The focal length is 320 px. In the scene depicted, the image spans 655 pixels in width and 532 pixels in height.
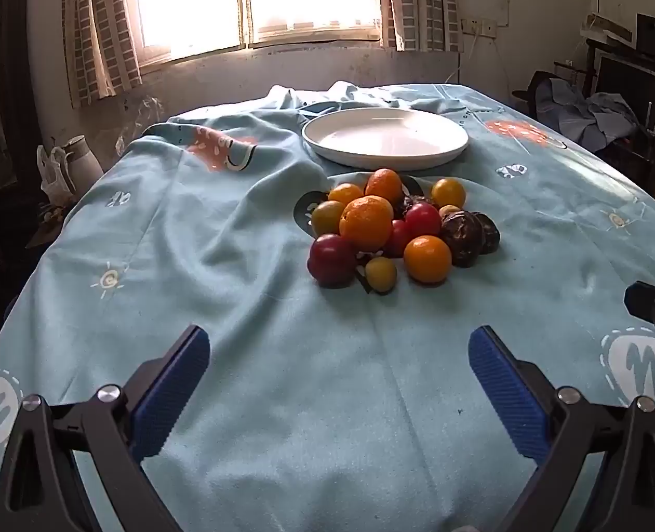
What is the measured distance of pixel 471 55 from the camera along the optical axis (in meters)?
1.085

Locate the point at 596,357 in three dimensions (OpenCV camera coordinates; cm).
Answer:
(18.7, 7.1, 15.9)

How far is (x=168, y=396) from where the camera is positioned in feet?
0.258

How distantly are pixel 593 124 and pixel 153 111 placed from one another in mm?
1697

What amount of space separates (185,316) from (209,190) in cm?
20.3

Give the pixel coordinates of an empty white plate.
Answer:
(385, 138)

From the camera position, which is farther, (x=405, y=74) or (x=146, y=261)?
(x=405, y=74)

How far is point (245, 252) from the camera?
29.2 centimetres

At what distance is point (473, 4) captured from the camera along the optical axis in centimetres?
93.2

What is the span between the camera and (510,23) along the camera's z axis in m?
0.976

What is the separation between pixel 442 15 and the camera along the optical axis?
34.14 inches

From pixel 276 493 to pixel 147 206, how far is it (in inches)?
14.18

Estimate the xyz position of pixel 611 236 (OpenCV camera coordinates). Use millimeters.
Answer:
(307, -23, 244)

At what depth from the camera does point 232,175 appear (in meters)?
0.420

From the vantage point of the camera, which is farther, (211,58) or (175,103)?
(175,103)

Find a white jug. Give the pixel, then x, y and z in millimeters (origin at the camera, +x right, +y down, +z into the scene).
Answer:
[80, 161], at (-818, -316, 776)

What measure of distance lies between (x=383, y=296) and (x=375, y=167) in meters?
0.199

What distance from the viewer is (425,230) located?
0.838 feet

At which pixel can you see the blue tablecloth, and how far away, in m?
(244, 302), 0.244 m

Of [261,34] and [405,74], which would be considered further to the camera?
[405,74]
